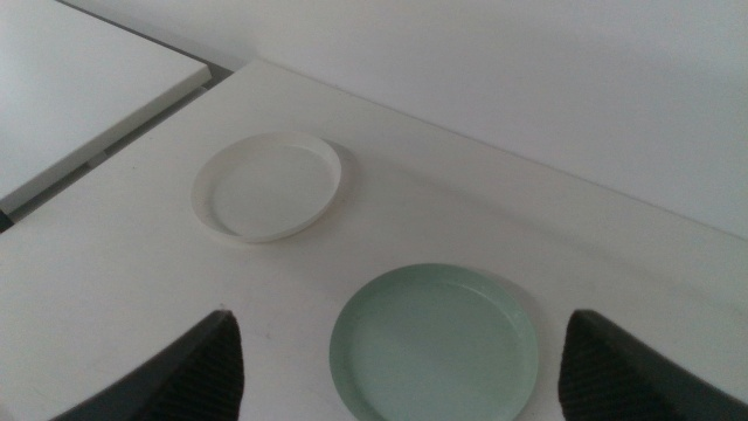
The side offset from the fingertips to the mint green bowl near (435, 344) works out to 4.9 cm to the right.
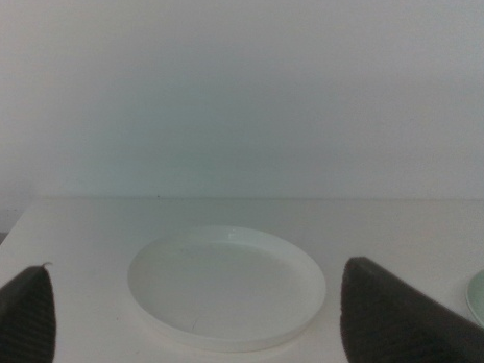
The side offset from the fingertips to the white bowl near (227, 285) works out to 4.1 cm to the right.
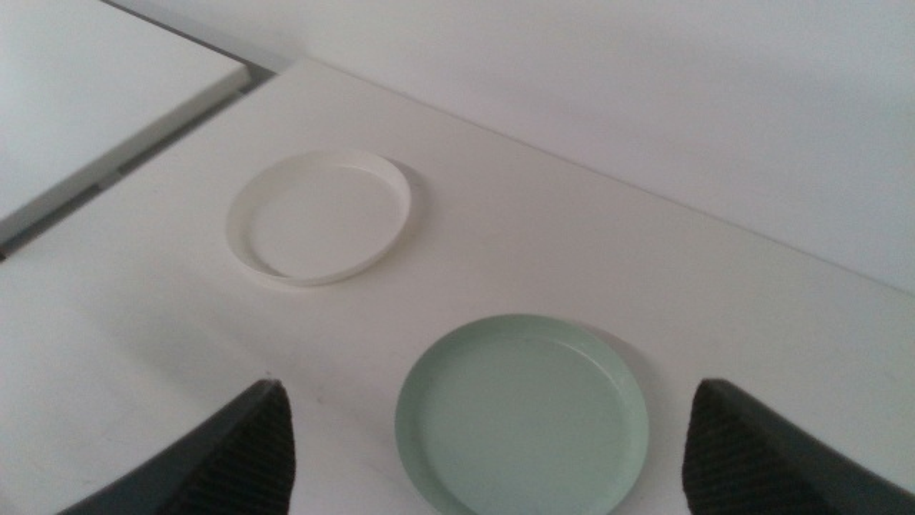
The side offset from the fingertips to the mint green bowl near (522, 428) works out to 4.1 cm to the right.
